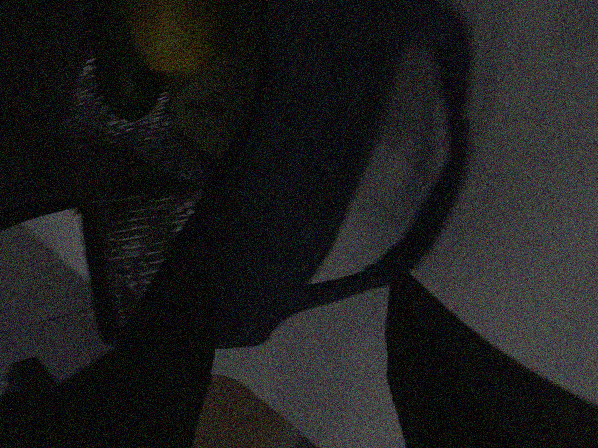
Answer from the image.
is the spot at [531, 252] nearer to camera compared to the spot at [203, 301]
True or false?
false
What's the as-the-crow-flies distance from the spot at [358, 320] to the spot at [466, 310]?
63 millimeters
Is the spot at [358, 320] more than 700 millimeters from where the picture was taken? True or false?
false
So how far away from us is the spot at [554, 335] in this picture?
235 millimeters
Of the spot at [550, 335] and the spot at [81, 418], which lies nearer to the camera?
the spot at [81, 418]
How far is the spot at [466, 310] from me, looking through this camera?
251 millimeters
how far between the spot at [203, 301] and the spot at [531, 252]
190 millimeters
